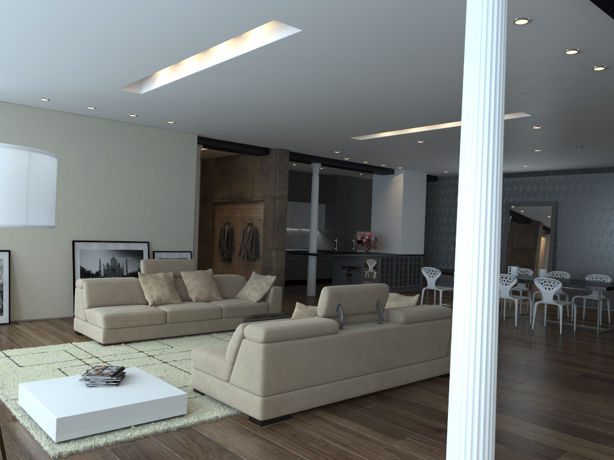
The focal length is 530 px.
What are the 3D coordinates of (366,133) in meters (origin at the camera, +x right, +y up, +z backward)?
(0.95, 1.54, -8.45)

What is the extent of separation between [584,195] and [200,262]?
866 centimetres

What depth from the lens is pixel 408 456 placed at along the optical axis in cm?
334

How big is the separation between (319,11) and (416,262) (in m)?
10.2

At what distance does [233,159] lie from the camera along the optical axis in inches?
453

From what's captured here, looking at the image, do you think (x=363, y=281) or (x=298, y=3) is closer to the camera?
(x=298, y=3)

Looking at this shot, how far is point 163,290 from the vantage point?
680 centimetres

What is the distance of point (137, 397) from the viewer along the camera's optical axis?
12.2 ft

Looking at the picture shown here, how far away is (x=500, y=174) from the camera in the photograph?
2.07m

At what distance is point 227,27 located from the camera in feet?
13.9

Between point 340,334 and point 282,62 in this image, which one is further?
point 282,62

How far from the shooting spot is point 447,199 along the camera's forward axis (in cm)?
1406

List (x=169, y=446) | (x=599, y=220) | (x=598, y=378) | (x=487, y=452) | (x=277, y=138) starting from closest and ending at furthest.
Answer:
(x=487, y=452)
(x=169, y=446)
(x=598, y=378)
(x=277, y=138)
(x=599, y=220)

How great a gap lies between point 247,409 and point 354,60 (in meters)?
3.19

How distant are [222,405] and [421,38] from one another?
10.9ft

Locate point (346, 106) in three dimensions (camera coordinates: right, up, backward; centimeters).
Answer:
(50, 156, -671)

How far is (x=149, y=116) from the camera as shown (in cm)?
779

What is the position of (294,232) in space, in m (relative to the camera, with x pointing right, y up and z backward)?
(-0.35, -0.07, -14.62)

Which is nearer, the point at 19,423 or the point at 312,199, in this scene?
the point at 19,423

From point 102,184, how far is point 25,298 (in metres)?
1.97

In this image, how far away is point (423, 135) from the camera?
847cm

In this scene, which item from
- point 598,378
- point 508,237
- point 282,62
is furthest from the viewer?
point 508,237

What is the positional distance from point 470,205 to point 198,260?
35.9ft
